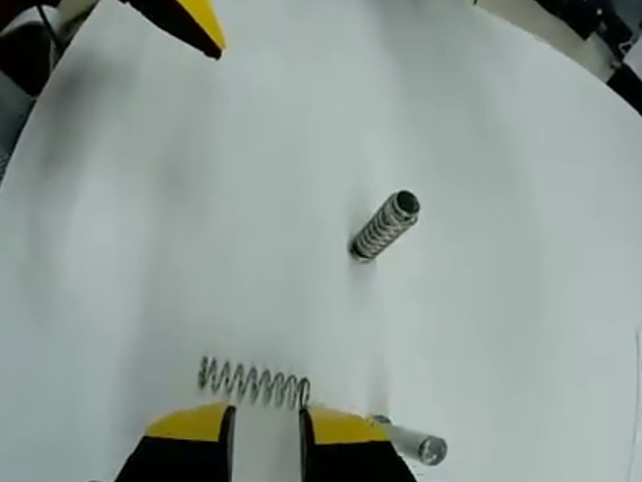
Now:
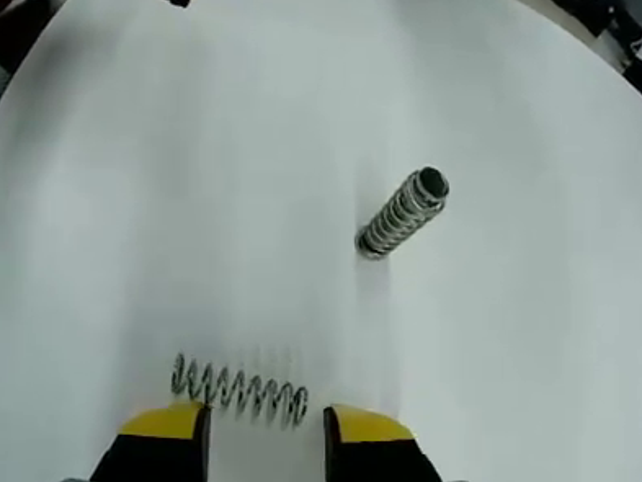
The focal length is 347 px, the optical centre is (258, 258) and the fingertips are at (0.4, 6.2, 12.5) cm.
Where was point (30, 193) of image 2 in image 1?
[58, 215]
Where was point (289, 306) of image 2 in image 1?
[292, 307]
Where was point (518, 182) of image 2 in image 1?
[491, 192]
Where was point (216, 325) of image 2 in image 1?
[221, 329]
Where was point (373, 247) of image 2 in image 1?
[362, 253]
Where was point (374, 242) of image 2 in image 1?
[363, 249]
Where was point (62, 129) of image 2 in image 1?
[87, 157]
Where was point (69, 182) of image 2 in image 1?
[93, 203]
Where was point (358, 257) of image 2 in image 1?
[350, 261]
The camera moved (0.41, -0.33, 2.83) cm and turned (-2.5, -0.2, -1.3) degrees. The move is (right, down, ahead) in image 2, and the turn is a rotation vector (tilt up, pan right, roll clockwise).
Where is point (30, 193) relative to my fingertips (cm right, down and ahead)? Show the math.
In image 1: (58, 215)
Lens distortion: too large to triangulate
Depth by eye ≈ 14.8 cm
Right of the camera ≈ -11.7 cm
Down from the camera ≈ -3.4 cm
From the fingertips = (right, down, depth) − fingertips = (-11.7, -3.4, 14.8) − (0.4, 6.2, 12.5) = (-12.1, -9.6, 2.3) cm
Is that point where the fingertips would close? no
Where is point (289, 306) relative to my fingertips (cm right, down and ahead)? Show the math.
In image 1: (292, 307)
Lens distortion: too large to triangulate
Depth by eye ≈ 14.0 cm
Right of the camera = (x − centre x) × depth ÷ focal length = (289 − 258) × 14.0 ÷ 347 = 1.3 cm
Down from the camera = (y − centre y) × depth ÷ focal length = (306 − 258) × 14.0 ÷ 347 = 1.9 cm
From the fingertips = (right, down, depth) − fingertips = (1.3, 1.9, 14.0) − (0.4, 6.2, 12.5) = (0.9, -4.3, 1.5) cm
Is that point where the fingertips would close? no
